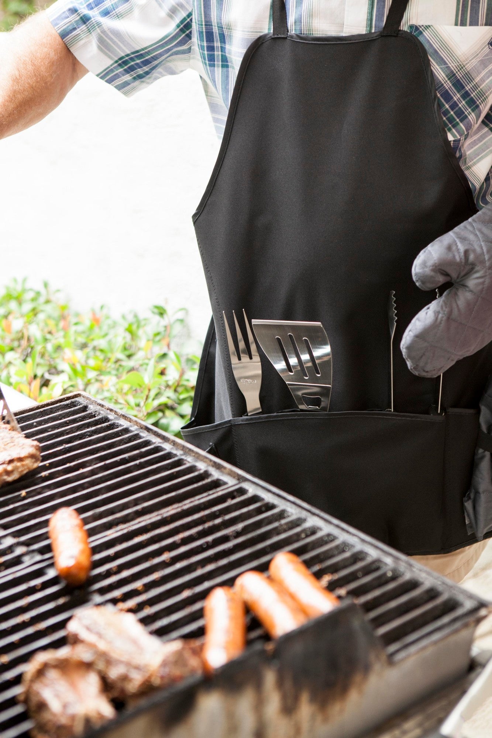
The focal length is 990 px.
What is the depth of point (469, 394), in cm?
143.9
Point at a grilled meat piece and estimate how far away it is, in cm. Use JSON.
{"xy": [131, 652], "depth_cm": 94.1}
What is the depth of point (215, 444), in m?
1.461
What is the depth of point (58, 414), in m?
1.410
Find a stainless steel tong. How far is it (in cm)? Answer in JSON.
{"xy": [391, 341], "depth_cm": 139.2}
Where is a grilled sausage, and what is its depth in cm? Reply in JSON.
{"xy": [223, 627], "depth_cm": 96.4}
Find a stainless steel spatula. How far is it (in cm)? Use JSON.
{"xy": [299, 358], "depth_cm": 141.2}
